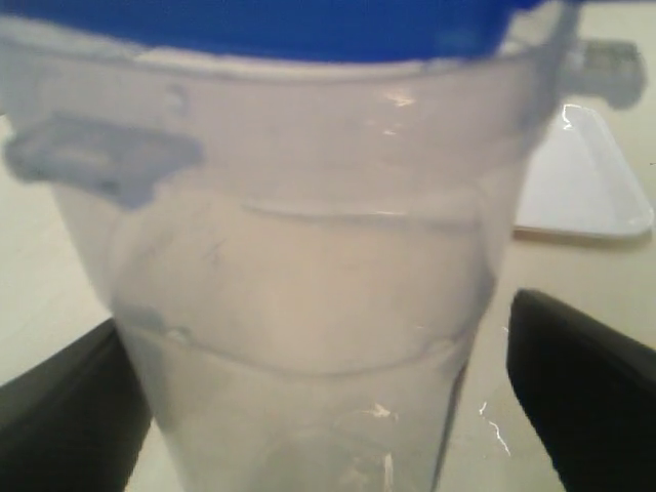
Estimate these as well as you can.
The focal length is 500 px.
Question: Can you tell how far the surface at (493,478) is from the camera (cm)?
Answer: 18.1 cm

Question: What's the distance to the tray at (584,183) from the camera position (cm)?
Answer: 33.6 cm

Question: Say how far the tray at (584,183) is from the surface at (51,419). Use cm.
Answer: 34.0 cm

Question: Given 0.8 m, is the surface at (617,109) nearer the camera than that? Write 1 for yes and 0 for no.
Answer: 1

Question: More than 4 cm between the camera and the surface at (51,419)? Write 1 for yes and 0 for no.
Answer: 1

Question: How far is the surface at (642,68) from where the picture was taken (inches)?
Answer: 20.1 in

